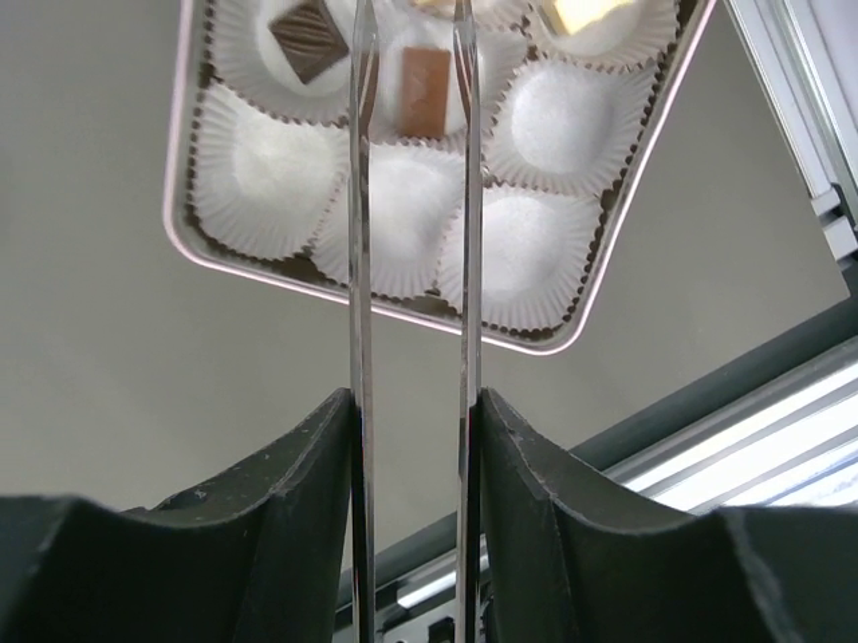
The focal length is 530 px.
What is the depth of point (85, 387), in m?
0.30
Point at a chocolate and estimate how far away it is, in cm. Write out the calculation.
Location: (309, 36)
Edge pixels: (285, 54), (335, 26)
Size in the image = sqrt((335 - 285)^2 + (54 - 26)^2) = 57 px
True size ≈ 2.5 cm
Distance = focal length * true size / size in the image = 530 * 2.5 / 57 = 23.2 cm
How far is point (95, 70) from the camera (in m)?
0.24
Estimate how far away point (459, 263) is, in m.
0.25
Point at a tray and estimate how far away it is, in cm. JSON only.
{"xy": [296, 275], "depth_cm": 23.6}
